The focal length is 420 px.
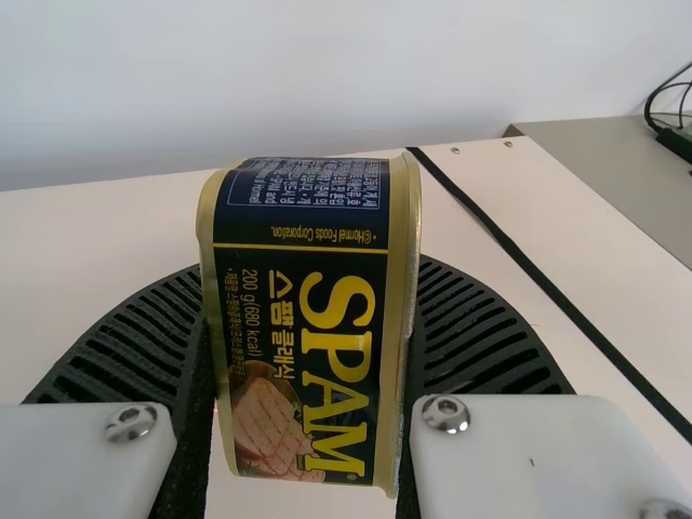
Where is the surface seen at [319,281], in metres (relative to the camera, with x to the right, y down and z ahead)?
(-0.006, 0.006, 0.092)

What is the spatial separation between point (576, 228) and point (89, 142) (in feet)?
1.945

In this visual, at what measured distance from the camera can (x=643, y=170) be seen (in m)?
0.804

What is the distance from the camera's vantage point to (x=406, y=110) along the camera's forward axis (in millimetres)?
592

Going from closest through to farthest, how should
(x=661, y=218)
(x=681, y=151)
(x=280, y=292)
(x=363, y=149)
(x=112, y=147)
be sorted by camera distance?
(x=280, y=292), (x=112, y=147), (x=363, y=149), (x=661, y=218), (x=681, y=151)

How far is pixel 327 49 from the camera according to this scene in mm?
451

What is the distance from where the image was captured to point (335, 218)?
0.290ft

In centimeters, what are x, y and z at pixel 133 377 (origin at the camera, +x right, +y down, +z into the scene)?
(-4.2, 2.5, 8.2)

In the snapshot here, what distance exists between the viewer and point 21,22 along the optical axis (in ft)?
0.994

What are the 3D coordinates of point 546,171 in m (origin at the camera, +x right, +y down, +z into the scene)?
(0.317, -0.129, 0.663)

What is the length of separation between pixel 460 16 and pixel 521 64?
0.190 meters

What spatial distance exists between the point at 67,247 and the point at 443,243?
35.6cm

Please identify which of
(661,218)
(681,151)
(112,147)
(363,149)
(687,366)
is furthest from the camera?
(681,151)

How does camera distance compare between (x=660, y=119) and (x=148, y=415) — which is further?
(x=660, y=119)

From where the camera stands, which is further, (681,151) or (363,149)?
(681,151)

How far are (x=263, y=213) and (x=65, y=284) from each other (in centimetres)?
29.1

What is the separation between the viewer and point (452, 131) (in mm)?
685

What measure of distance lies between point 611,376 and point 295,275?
43.4 centimetres

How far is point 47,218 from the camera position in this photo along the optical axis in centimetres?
34.2

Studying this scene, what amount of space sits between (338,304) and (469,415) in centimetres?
3.7

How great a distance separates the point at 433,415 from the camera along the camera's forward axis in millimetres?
66

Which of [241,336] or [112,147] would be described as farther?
[112,147]

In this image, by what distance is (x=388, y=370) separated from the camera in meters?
0.098
